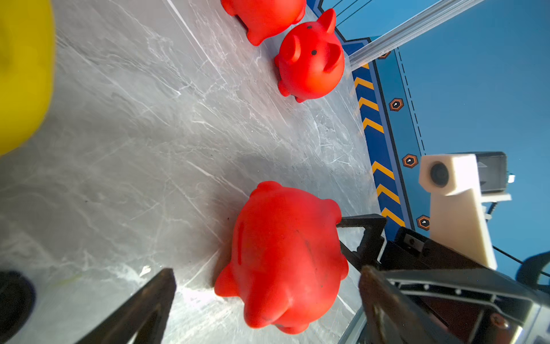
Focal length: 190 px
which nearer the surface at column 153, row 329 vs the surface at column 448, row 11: surface at column 153, row 329
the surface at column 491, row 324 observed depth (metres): 0.108
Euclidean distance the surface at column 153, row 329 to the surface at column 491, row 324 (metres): 0.176
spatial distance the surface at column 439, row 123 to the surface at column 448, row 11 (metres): 0.320
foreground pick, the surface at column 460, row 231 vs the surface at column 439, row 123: surface at column 460, row 231
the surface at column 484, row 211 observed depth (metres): 0.161
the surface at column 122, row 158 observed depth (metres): 0.151
